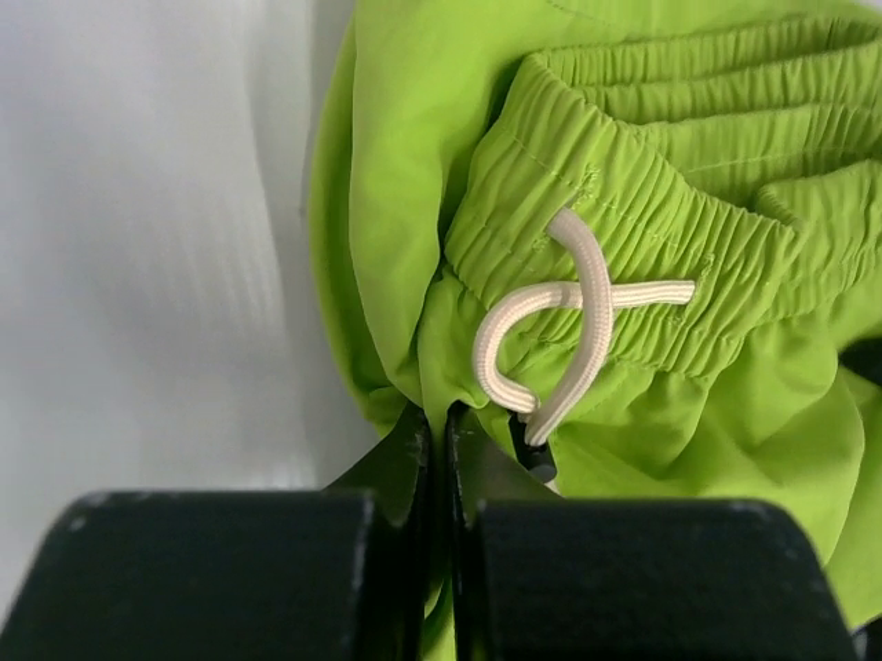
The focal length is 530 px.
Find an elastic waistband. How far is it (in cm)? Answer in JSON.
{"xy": [718, 157], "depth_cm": 14.0}
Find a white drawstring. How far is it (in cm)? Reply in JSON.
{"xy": [596, 295], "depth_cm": 11.4}
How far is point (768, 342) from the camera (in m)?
0.15
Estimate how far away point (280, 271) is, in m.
0.13
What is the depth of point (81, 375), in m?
0.12
